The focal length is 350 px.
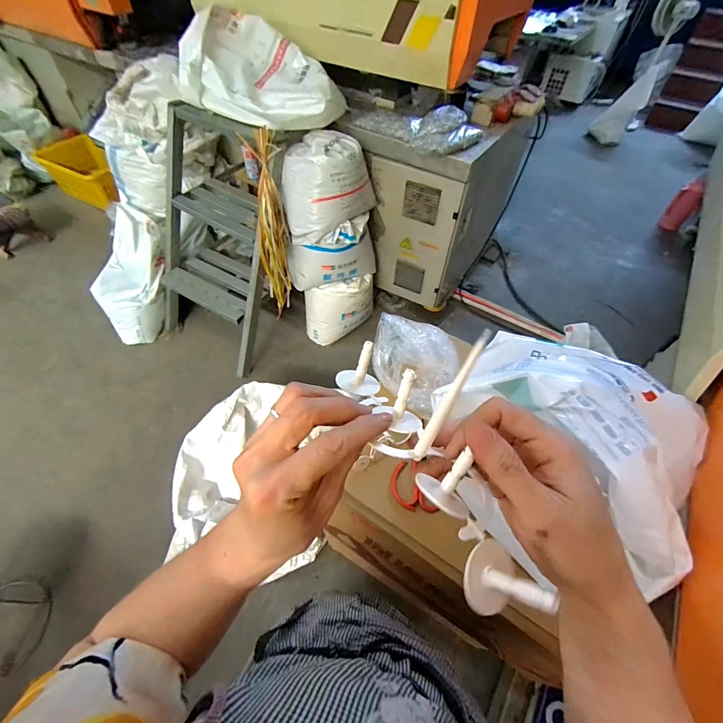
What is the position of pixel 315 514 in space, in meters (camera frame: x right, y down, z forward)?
(-0.028, 0.092, 0.213)

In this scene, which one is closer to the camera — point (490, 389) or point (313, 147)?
point (490, 389)

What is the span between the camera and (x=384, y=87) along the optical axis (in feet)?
4.423

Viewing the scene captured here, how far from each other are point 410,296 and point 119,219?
4.372 feet

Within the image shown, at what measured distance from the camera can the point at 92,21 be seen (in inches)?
60.02

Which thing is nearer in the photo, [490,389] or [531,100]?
[490,389]

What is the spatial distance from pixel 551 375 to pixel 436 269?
1.082 meters

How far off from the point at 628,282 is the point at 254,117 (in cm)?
204.6

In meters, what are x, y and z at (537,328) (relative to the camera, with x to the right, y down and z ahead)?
(0.901, -0.169, 1.807)

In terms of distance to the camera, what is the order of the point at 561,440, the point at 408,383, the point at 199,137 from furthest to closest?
the point at 199,137
the point at 408,383
the point at 561,440

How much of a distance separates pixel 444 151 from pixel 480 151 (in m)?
0.119

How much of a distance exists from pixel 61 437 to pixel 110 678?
1502 millimetres

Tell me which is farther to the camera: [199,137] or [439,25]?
[199,137]

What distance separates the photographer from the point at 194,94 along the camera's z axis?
3.682ft

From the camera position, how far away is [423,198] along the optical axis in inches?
51.61

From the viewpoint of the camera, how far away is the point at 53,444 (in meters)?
1.329

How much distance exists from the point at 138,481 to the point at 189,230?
1.045 metres

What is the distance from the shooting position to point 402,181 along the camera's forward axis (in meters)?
1.322

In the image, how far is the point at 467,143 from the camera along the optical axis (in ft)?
3.885

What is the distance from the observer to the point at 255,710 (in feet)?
0.756

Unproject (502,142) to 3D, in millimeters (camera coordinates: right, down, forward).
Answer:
(587, -911, 1466)

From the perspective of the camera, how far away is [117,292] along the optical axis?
1.468m

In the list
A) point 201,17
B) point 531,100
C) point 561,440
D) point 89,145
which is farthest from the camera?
point 89,145
